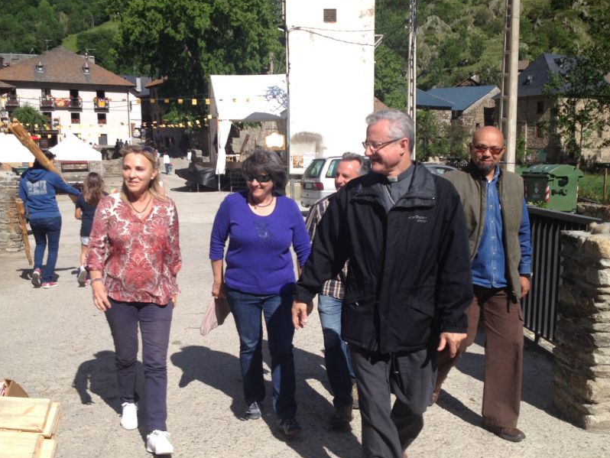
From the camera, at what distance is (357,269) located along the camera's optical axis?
3329mm

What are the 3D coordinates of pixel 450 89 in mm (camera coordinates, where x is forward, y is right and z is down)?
(74115, 15822, -15209)

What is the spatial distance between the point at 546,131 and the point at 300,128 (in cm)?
3192

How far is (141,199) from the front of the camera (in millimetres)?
4276

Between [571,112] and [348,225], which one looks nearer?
[348,225]

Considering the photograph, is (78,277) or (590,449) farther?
(78,277)

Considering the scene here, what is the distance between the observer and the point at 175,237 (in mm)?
4348

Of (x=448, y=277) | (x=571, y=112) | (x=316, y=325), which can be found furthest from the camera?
(x=571, y=112)

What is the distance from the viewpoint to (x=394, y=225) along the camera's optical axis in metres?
3.19

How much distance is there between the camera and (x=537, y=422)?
4.57 meters

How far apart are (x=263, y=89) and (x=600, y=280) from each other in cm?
2605

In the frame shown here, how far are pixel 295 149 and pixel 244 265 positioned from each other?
24.6m

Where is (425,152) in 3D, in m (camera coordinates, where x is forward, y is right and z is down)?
(50.28, 8.87, -5.64)

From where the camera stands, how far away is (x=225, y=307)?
4775 millimetres

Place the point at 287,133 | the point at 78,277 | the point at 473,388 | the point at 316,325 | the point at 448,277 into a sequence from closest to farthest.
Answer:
the point at 448,277
the point at 473,388
the point at 316,325
the point at 78,277
the point at 287,133

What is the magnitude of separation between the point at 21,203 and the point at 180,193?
17.2m

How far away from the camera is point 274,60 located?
58.8m

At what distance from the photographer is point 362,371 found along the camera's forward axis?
3.34 meters

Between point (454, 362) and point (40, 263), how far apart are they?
7.02 m

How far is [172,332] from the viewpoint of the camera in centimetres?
697

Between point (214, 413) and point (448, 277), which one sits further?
point (214, 413)

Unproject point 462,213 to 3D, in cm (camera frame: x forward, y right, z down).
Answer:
(330, 76, -7)

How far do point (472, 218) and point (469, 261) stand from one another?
98cm
